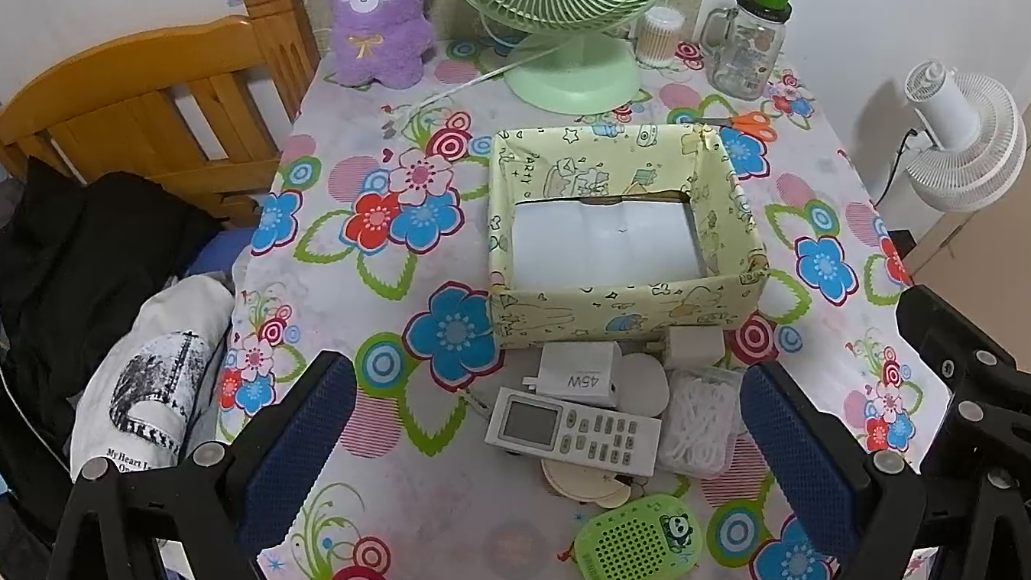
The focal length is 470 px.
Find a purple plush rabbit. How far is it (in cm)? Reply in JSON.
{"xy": [380, 1], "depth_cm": 47.9}
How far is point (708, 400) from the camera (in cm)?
33.4
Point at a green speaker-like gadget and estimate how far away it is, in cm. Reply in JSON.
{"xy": [635, 543], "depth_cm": 27.6}
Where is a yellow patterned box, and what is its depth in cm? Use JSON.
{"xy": [620, 223], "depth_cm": 44.3}
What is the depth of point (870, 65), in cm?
70.3
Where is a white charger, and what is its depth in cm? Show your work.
Pixel: (579, 376)
Opposite edges: (569, 401), (574, 341)
Size in the image = √((574 - 569)² + (401 - 341)²) = 60 px
Real size ≈ 4.5 cm
Distance = focal length × real size / size in the image = 470 × 4.5 / 60 = 35.2 cm
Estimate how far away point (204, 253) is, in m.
0.716
